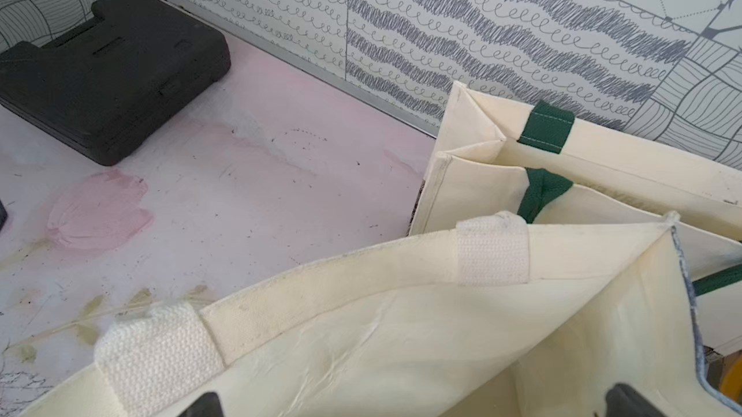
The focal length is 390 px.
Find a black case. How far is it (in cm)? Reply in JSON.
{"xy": [101, 71], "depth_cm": 49.1}
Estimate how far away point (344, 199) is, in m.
0.53
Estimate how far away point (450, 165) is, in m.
0.28
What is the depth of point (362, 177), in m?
0.55
